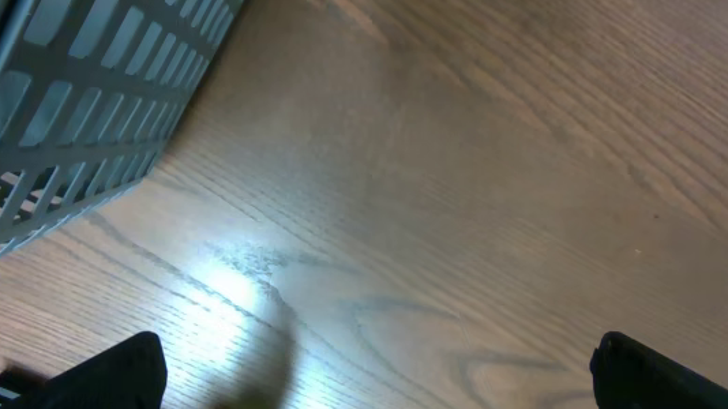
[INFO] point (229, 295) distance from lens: 38.3 cm
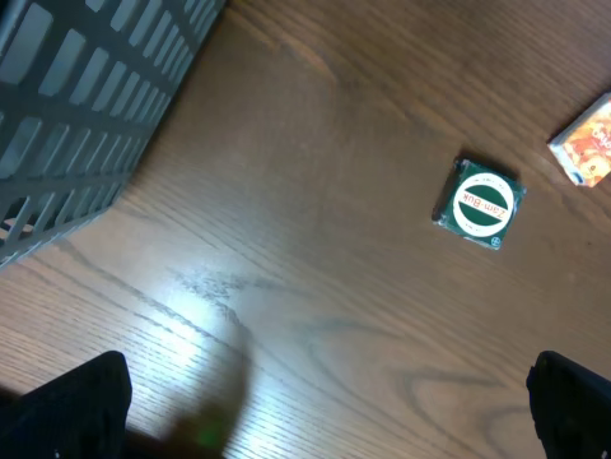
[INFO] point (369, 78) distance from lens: 36.4 cm
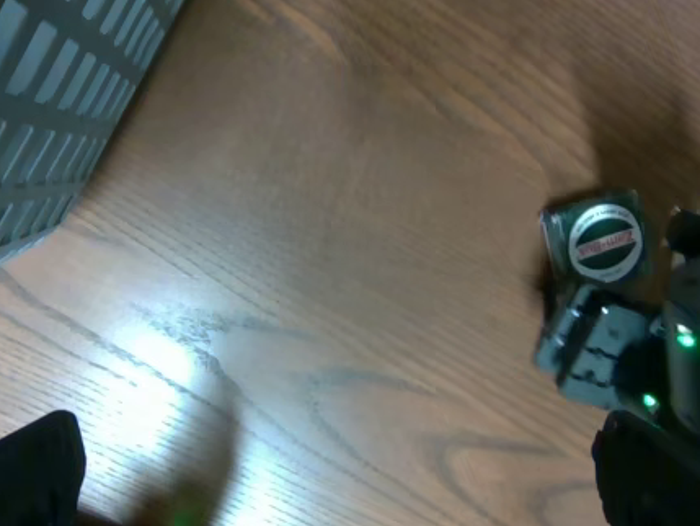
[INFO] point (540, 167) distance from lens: 39.0 cm
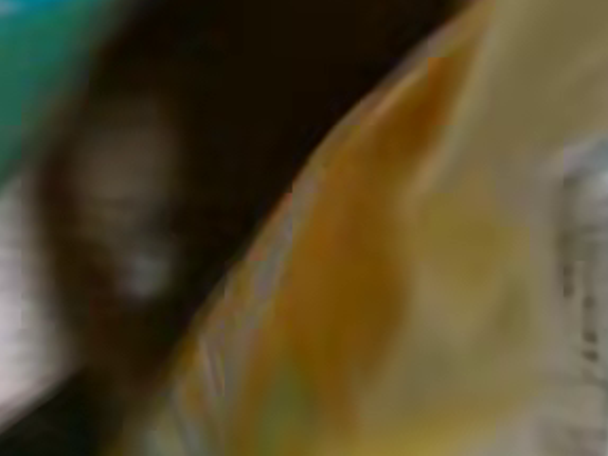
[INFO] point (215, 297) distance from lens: 10.6 cm
